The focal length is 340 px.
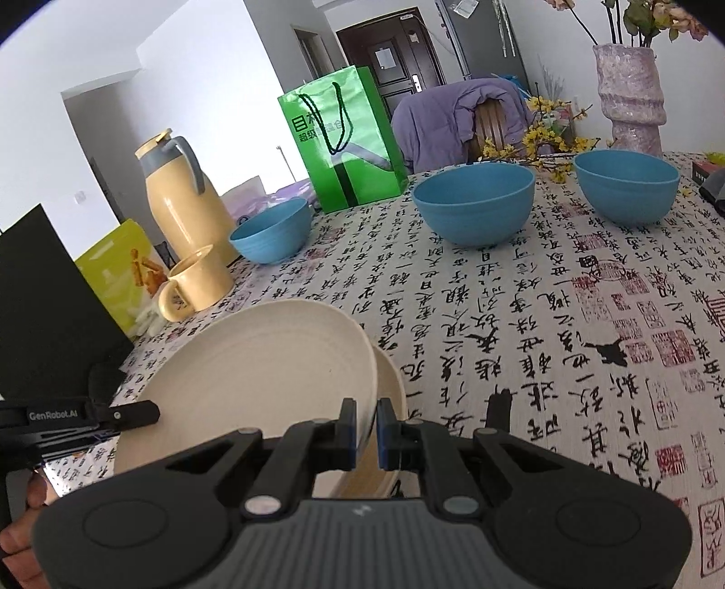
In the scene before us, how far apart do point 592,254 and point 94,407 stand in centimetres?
43.7

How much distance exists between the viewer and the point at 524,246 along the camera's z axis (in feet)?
1.11

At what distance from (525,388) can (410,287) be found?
17.6cm

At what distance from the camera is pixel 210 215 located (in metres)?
0.57

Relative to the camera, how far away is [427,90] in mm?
1005

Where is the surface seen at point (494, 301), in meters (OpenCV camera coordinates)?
(0.118, -0.023, 0.288)

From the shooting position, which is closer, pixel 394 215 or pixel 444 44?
pixel 394 215

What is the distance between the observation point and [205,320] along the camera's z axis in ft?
1.55

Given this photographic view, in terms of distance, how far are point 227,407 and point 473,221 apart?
27.9cm

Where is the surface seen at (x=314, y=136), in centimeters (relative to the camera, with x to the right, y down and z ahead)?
(-9.5, -36.4, 56.4)

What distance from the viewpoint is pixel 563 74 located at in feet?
4.18

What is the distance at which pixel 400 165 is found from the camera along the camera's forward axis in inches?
24.60

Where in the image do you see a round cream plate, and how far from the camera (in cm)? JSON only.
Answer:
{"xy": [254, 372], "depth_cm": 22.9}

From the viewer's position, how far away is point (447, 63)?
328.9 cm

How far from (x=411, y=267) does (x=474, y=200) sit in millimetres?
138

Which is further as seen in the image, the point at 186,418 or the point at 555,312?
the point at 555,312

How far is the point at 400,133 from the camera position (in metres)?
1.09

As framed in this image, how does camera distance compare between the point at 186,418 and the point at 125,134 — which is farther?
the point at 125,134
